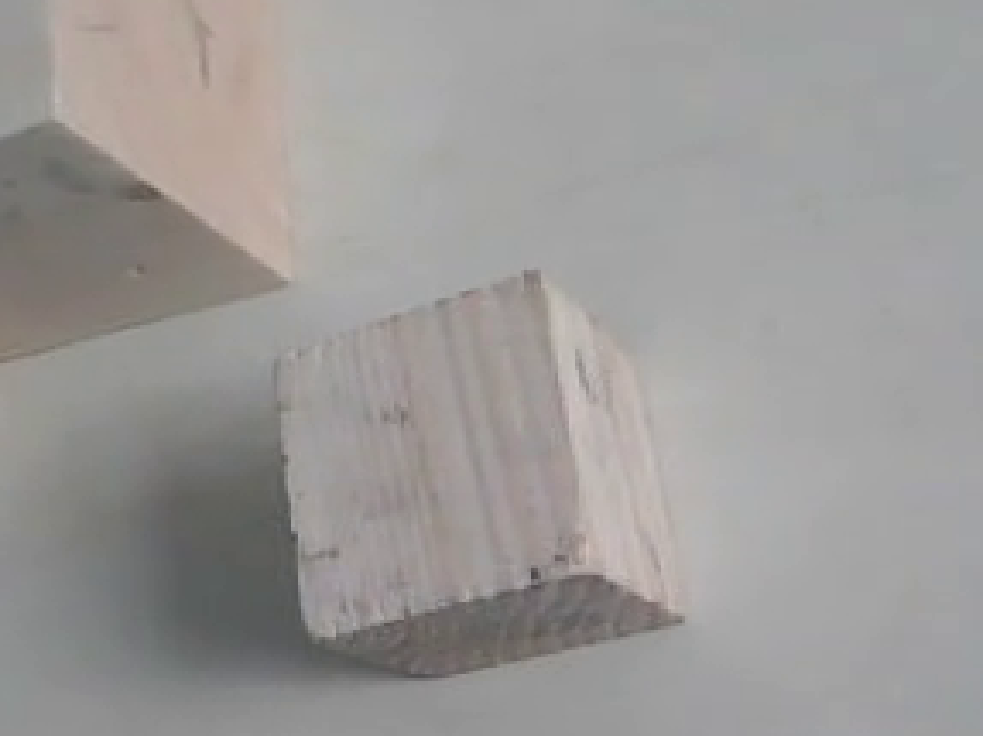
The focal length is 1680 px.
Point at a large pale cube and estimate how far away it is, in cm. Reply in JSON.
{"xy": [474, 480], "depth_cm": 26.4}
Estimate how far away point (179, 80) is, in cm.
31.1
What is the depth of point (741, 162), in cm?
30.6
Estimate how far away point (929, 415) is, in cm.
28.2
